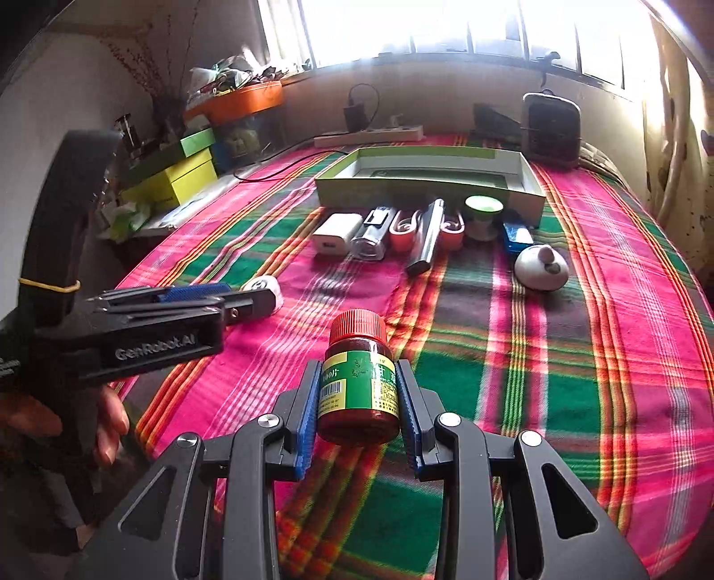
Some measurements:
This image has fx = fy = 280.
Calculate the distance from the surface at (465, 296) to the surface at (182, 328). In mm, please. That's roughly 164 mm.
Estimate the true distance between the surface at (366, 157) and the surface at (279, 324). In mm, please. I get 308 mm.
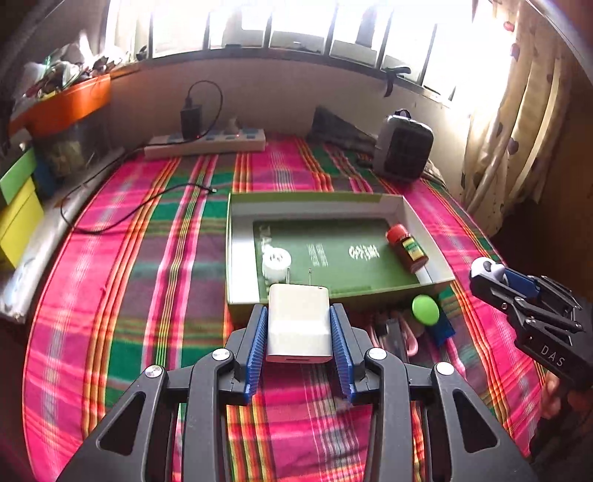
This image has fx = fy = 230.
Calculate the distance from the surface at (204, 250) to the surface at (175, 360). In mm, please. That's roughly 122 mm.
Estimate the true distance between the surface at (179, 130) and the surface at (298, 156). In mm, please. I get 297 mm.
